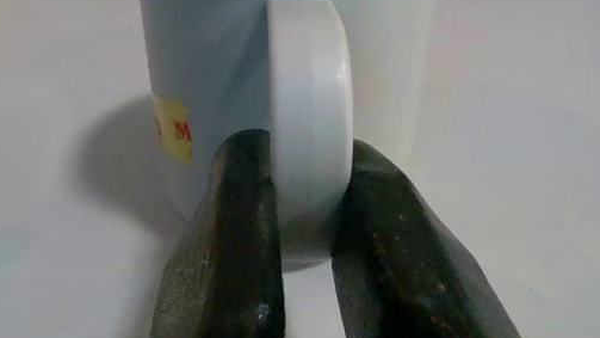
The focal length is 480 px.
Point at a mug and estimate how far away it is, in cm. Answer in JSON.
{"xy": [286, 20], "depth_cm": 8.5}
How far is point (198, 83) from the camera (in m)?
0.12
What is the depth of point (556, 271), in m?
0.12
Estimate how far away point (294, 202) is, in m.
0.07
